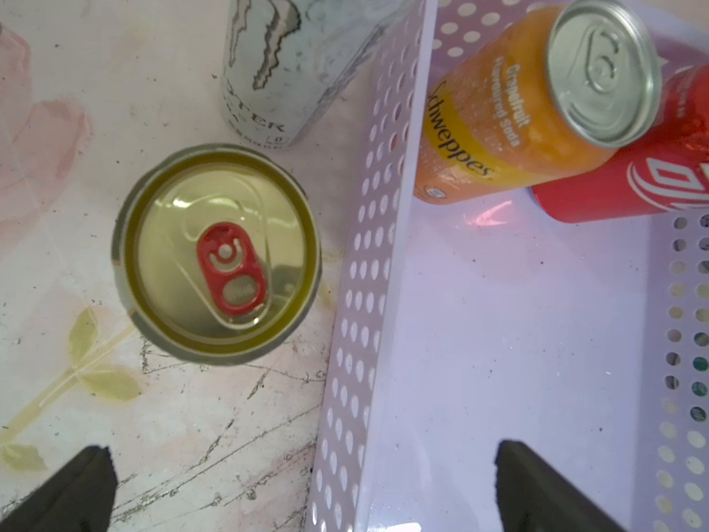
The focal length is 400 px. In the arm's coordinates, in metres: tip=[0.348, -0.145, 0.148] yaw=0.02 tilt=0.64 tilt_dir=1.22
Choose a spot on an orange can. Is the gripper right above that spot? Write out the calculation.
Orange can: at (538, 107)
Going straight down, the gripper lands at: (242, 368)
Gap right in the picture: about 0.094 m
Gap up in the picture: about 0.101 m
Picture right, in the arm's axes = (cos(yaw), sin(yaw)) = (cos(0.02), sin(0.02)) = (1.000, 0.020)
Picture up, in the arm's axes = (-sin(yaw), cos(yaw)) = (-0.020, 1.000)
Move = gap right * picture right + gap up * picture up = 0.094 * (1.000, 0.020) + 0.101 * (-0.020, 1.000) = (0.092, 0.103) m
New position = tip + move = (0.348, -0.145) + (0.092, 0.103) = (0.440, -0.042) m
Distance to move = sqrt(0.092^2 + 0.103^2) = 0.138 m
Lined up (within 0.02 m)? 0.138 >= 0.02, so no
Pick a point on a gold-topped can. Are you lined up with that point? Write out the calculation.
Gold-topped can: at (218, 258)
Going straight down, the gripper lands at: (242, 368)
Gap right in the picture: about -0.021 m
Gap up in the picture: about 0.047 m
Picture right, in the arm's axes = (cos(yaw), sin(yaw)) = (cos(0.02), sin(0.02)) = (1.000, 0.020)
Picture up, in the arm's axes = (-sin(yaw), cos(yaw)) = (-0.020, 1.000)
Move = gap right * picture right + gap up * picture up = -0.021 * (1.000, 0.020) + 0.047 * (-0.020, 1.000) = (-0.022, 0.047) m
New position = tip + move = (0.348, -0.145) + (-0.022, 0.047) = (0.326, -0.098) m
Distance to move = sqrt((-0.022)^2 + 0.047^2) = 0.052 m
Lined up (within 0.02 m)? 0.052 >= 0.02, so no
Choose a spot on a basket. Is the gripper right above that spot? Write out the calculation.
Basket: at (617, 342)
Going straight down, the gripper lands at: (242, 368)
Gap right in the picture: about 0.266 m
Gap up in the picture: about 0.004 m
Picture right, in the arm's axes = (cos(yaw), sin(yaw)) = (cos(0.02), sin(0.02)) = (1.000, 0.020)
Picture up, in the arm's axes = (-sin(yaw), cos(yaw)) = (-0.020, 1.000)
Move = gap right * picture right + gap up * picture up = 0.266 * (1.000, 0.020) + 0.004 * (-0.020, 1.000) = (0.266, 0.009) m
New position = tip + move = (0.348, -0.145) + (0.266, 0.009) = (0.614, -0.136) m
Distance to move = sqrt(0.266^2 + 0.009^2) = 0.266 m
Lined up (within 0.02 m)? 0.266 >= 0.02, so no
